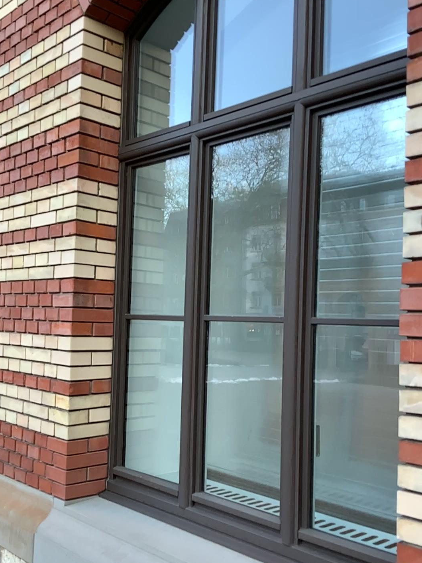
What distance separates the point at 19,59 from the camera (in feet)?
11.9

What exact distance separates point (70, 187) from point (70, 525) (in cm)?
161

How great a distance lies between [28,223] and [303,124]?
1706 mm

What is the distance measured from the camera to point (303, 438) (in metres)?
2.31

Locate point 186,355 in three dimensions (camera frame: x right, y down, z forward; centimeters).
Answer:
(-11, 32, 274)

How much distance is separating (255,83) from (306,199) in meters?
1.44

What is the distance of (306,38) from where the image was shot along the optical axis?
7.85 feet

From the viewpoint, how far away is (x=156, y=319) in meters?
3.42

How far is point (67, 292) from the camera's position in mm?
3089

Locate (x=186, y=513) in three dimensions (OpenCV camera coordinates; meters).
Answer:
(-0.10, 0.98, 2.65)

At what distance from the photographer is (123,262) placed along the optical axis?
10.6 ft

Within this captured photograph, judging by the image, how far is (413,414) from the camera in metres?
1.72

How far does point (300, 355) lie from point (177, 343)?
125 cm

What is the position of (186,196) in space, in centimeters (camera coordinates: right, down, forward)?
(-11, -37, 280)

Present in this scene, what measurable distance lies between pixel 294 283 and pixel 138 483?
1350 mm

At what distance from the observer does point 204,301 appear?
2779 mm

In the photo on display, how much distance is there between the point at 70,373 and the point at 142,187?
1.08 m

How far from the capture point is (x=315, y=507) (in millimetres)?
2638
